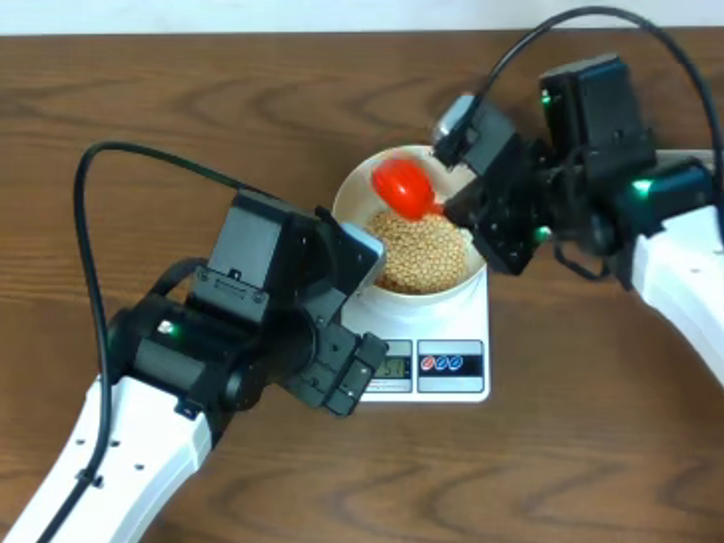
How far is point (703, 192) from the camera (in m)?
0.57
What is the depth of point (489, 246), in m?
0.73
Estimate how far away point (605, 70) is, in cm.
61.0
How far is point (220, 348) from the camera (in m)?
0.50
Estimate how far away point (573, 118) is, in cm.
63.5
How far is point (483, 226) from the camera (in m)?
0.72
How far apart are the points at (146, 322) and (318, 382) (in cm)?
18.9
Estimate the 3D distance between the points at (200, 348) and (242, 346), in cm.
2.3
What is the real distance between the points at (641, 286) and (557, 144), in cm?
13.4
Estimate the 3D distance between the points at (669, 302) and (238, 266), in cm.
26.6
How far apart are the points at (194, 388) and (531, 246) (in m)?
0.37
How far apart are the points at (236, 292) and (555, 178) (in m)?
0.28
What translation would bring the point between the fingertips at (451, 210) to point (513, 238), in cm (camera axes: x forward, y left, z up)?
-8.7, -4.1, -3.7
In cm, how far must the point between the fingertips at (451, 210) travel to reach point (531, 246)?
10.3
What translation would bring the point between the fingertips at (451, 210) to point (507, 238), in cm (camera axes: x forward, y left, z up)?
-9.0, -3.6, -3.7
